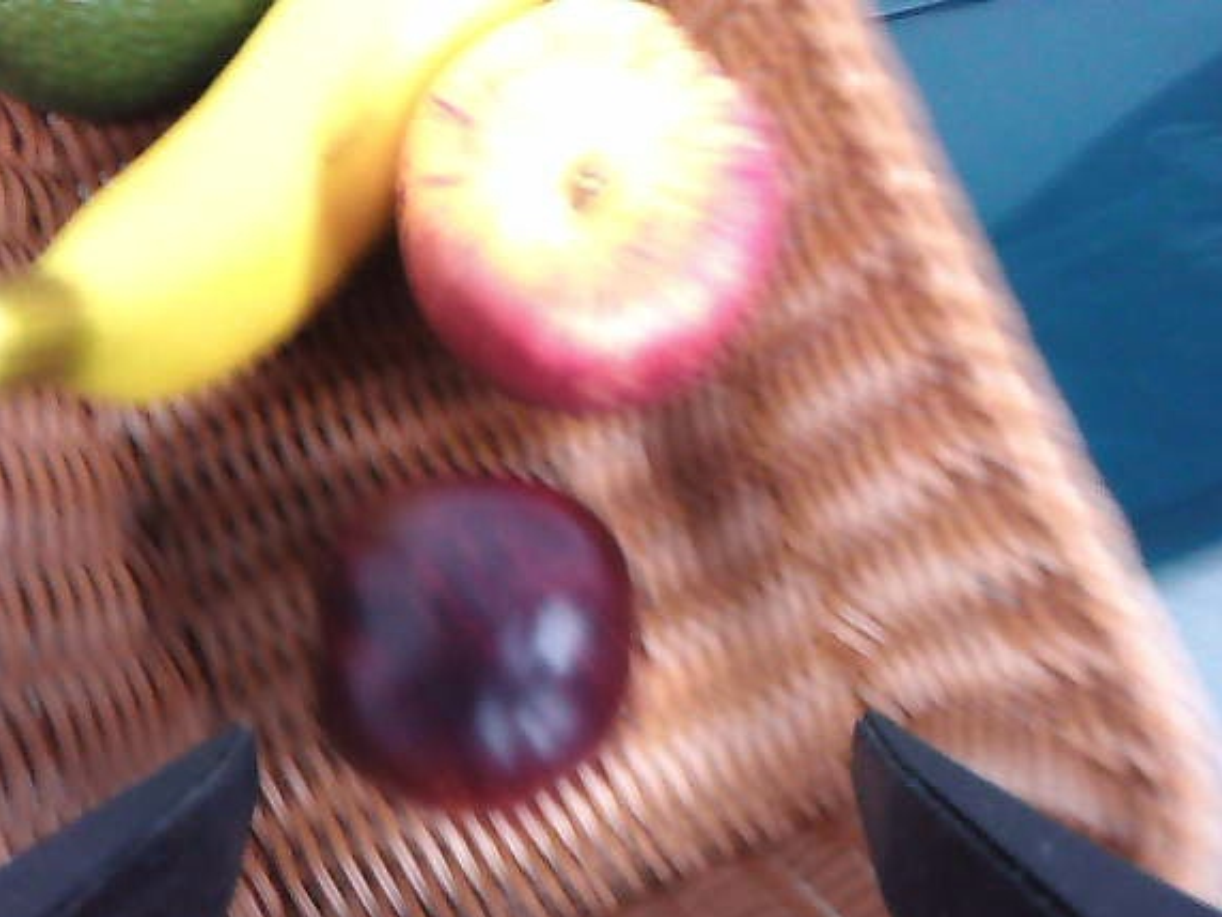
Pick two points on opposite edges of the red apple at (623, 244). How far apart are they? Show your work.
Real span: about 6.7 cm
Edges: (444, 72), (727, 343)
Apparent span = sqrt((727 - 444)^2 + (343 - 72)^2) = 392 px
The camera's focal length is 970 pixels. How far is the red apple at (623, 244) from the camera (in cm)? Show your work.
Distance from the camera = focal length * real span / apparent span = 970 * 6.7 / 392 = 16.6 cm
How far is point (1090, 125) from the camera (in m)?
0.257
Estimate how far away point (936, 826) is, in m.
0.098
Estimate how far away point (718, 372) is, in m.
0.224
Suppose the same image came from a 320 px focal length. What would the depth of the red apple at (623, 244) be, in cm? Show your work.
Distance from the camera = focal length * real span / apparent span = 320 * 6.7 / 392 = 5.5 cm
